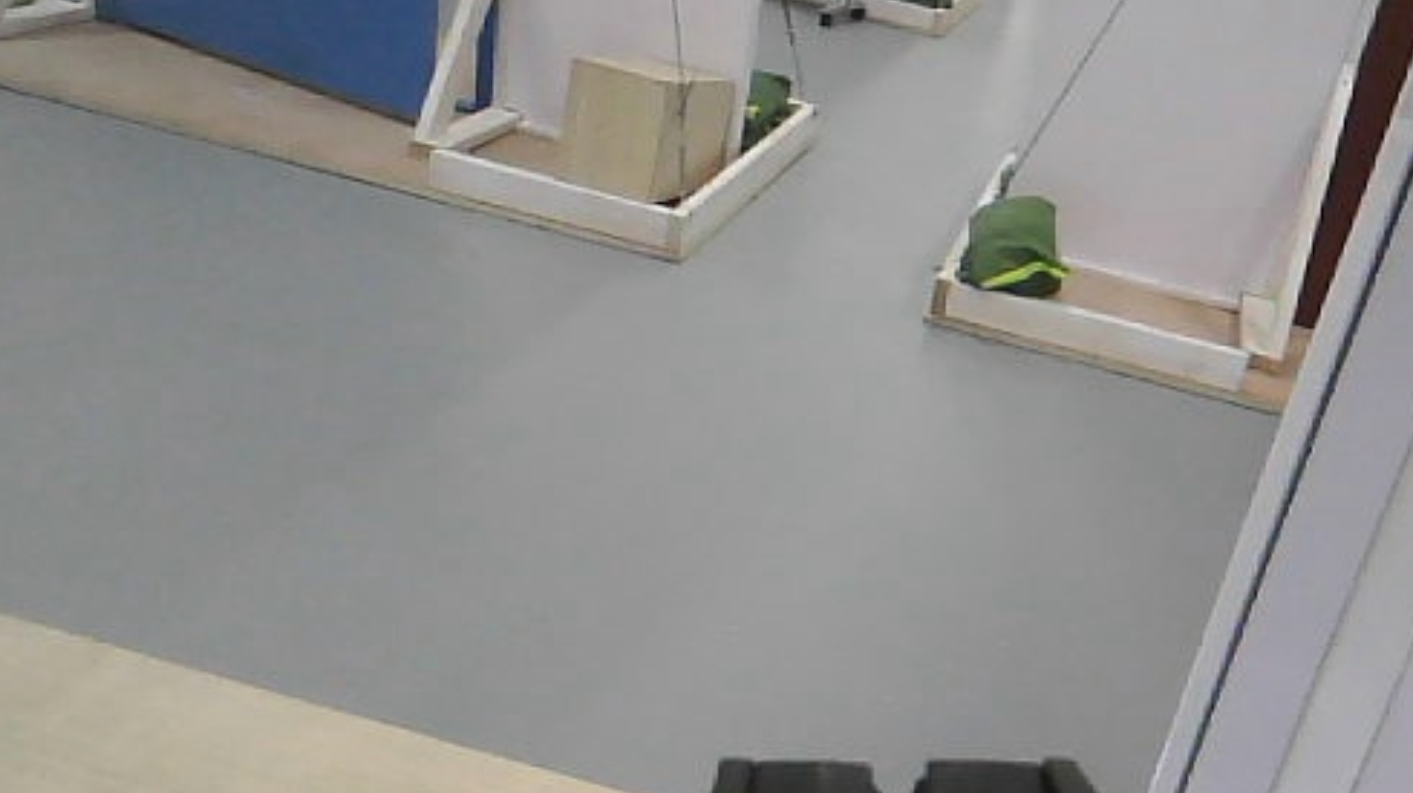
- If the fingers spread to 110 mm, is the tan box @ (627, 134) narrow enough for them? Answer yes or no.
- no
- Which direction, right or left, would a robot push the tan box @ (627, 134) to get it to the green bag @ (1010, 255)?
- right
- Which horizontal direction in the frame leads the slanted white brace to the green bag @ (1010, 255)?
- right
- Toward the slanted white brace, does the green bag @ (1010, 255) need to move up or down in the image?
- up
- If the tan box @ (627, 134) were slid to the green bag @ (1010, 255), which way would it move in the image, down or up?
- down
